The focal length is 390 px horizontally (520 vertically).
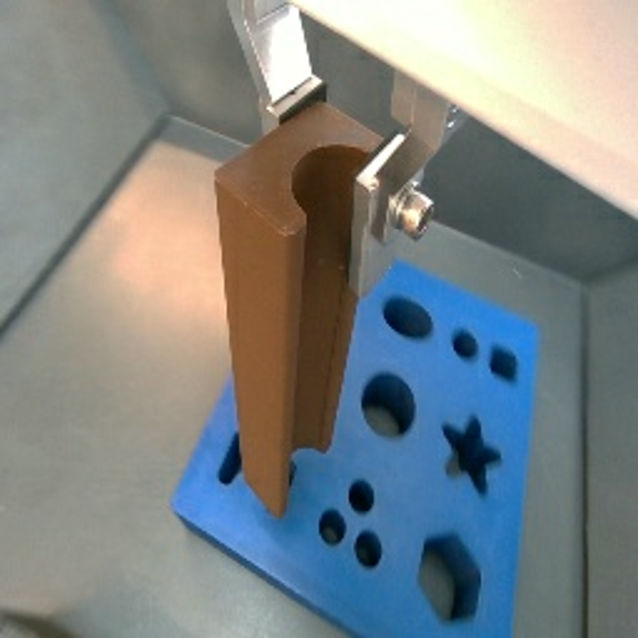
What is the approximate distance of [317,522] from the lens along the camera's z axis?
0.874ft

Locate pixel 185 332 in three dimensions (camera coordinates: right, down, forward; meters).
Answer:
(-0.124, 0.010, 0.382)

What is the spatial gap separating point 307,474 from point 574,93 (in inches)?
9.81

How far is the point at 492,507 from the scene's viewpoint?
0.902 ft

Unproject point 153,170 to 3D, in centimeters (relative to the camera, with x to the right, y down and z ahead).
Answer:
(-19.5, -13.6, 47.5)

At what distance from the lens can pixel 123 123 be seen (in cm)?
47.6

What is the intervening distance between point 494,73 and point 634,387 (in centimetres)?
37.4

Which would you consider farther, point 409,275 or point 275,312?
point 409,275

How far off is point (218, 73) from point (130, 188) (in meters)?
0.15

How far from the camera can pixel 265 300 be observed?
0.12 metres

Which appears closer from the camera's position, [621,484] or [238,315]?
[238,315]

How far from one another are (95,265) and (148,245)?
0.06m

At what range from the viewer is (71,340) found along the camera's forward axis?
0.37 m

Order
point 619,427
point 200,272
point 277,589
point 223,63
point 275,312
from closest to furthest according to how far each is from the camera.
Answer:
point 275,312
point 277,589
point 619,427
point 200,272
point 223,63

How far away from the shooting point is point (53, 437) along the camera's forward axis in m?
0.33

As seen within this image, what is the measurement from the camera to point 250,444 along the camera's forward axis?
18.1cm

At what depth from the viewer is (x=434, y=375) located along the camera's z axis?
1.039ft

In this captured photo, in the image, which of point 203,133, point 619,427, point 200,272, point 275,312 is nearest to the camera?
point 275,312

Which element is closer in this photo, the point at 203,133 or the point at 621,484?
the point at 621,484

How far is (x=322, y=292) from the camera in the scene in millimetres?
155

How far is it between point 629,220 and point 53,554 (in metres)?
0.55

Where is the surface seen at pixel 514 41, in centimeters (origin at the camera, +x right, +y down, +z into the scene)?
(3.3, -3.4, 6.3)

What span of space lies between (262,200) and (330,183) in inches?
1.14
